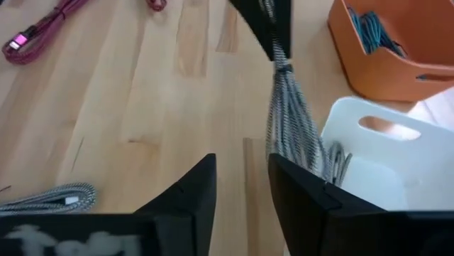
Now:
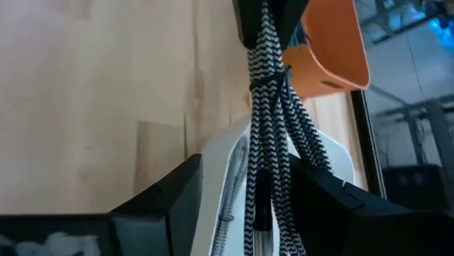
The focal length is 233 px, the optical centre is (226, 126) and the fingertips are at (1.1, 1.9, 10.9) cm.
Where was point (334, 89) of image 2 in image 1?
[444, 82]
